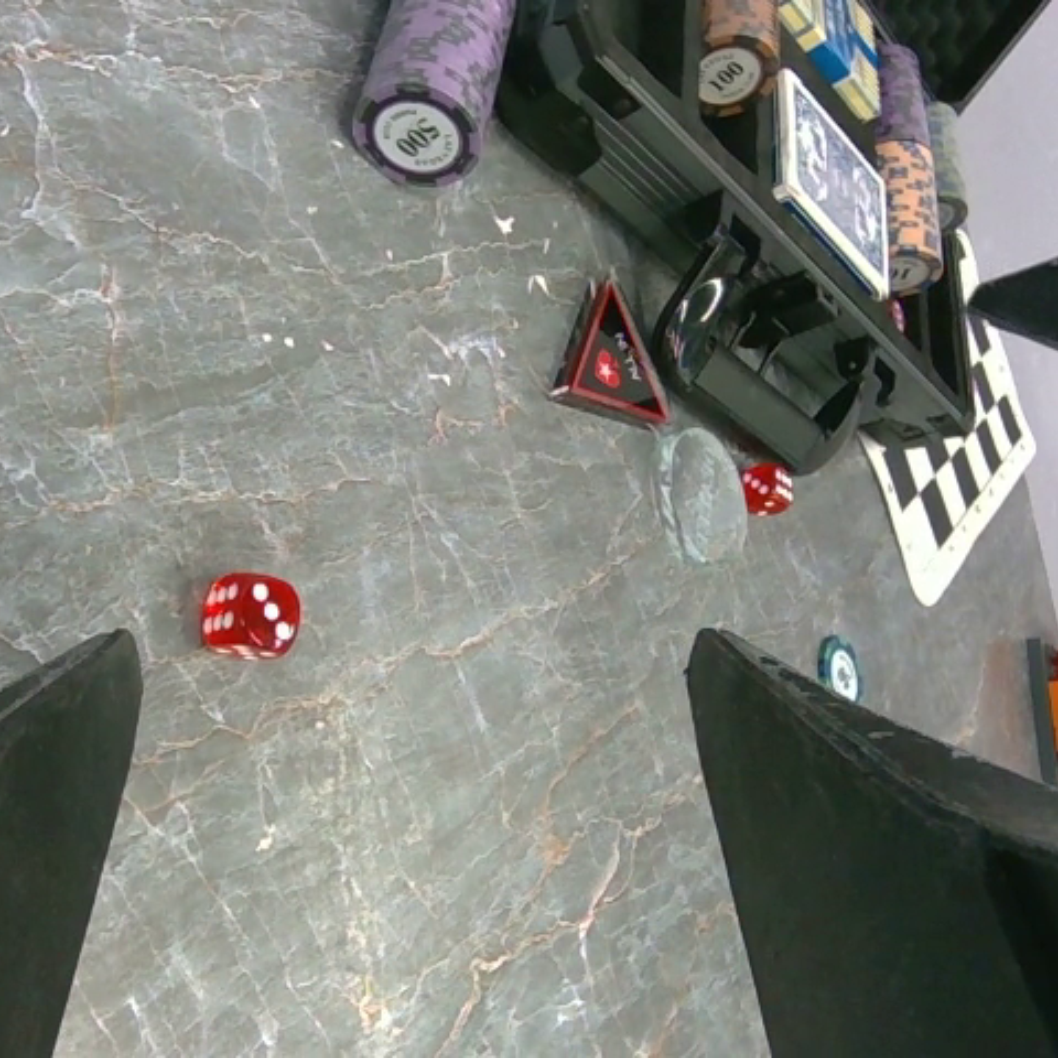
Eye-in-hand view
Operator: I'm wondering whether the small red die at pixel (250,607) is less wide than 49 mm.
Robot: yes
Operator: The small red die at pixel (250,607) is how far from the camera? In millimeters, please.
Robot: 222 mm
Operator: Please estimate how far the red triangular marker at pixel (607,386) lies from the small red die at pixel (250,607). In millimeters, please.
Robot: 185 mm
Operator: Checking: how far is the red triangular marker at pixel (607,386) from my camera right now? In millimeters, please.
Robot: 355 mm
